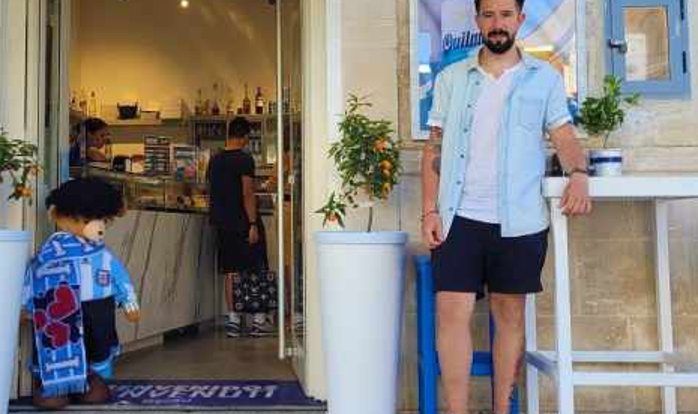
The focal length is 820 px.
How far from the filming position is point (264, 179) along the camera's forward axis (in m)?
7.53

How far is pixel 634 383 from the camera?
2.99m

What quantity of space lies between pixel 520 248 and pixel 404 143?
0.91m

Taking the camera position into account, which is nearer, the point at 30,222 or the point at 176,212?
the point at 30,222

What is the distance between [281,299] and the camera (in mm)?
4270

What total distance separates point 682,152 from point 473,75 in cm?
121

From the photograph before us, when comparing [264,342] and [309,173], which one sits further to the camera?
[264,342]

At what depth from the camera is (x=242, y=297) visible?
6077 millimetres

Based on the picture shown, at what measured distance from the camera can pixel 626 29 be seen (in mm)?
3734

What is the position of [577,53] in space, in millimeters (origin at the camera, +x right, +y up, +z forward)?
(1017, 689, 3698)

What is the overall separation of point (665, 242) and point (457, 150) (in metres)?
1.16

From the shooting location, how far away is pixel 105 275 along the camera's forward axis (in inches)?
147

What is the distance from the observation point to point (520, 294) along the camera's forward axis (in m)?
3.00

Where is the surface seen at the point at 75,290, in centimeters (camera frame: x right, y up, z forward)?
(-123, -38, 363)

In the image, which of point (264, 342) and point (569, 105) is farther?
point (264, 342)

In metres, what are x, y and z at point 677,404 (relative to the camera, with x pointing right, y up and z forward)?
(1.43, -0.86, 3.68)

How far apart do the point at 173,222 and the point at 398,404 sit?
2645mm

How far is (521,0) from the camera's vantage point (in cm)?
300

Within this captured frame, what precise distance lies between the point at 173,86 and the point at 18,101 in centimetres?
581

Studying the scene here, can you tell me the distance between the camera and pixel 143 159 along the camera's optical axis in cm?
721

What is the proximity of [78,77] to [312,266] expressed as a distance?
6299 millimetres
